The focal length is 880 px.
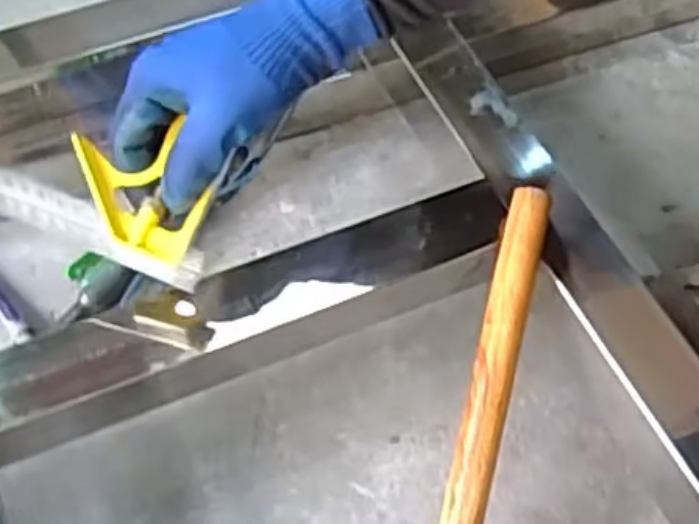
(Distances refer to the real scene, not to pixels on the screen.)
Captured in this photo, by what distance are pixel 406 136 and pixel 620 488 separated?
32.6 centimetres

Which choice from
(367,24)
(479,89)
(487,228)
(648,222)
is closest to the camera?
(367,24)

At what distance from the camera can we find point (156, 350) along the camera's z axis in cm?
51.1

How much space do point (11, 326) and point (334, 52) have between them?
30.4cm

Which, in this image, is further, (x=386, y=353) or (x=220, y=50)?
(x=386, y=353)

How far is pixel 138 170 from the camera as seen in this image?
0.497m

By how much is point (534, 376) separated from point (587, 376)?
0.119 feet

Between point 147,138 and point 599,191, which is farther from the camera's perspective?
point 599,191

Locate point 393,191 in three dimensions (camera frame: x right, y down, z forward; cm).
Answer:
(3.5, -5.7, 71.3)

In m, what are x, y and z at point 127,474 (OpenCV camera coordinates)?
(-0.146, 0.140, 0.565)

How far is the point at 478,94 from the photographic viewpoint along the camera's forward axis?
25.16 inches

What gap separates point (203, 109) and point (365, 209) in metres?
0.255

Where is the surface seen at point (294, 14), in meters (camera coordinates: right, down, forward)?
(-0.030, -0.130, 0.467)

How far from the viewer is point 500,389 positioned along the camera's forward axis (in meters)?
0.520

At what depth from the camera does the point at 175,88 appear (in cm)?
47.8

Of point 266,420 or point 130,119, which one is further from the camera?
point 266,420

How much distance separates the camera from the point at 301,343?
0.549m

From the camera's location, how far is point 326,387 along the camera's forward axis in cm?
60.9

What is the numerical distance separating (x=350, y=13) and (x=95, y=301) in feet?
0.923

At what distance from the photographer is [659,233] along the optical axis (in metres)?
0.706

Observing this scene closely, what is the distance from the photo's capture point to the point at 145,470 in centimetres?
56.8

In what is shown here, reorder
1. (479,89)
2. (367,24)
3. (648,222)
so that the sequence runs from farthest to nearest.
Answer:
(648,222) → (479,89) → (367,24)

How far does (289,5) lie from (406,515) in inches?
12.65
